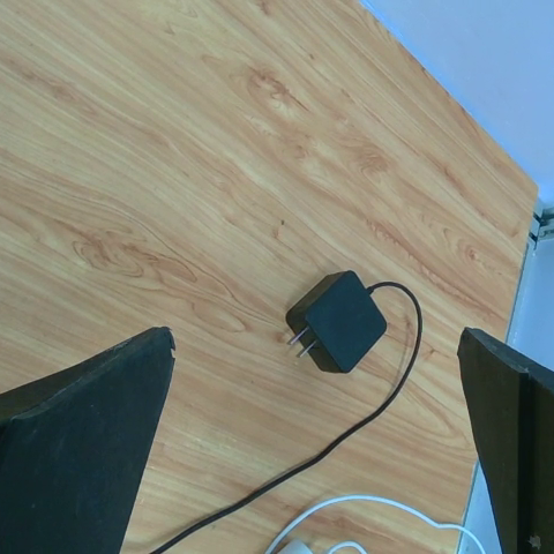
The gap between the jaw tips and the black adapter at (338, 320) is about 239 millimetres.
